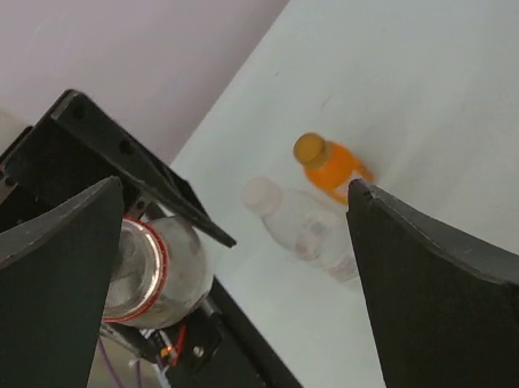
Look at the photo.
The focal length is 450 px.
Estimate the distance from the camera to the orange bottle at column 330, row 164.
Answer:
The camera is 526 mm from the orange bottle at column 330, row 164.
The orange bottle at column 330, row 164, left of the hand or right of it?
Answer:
right
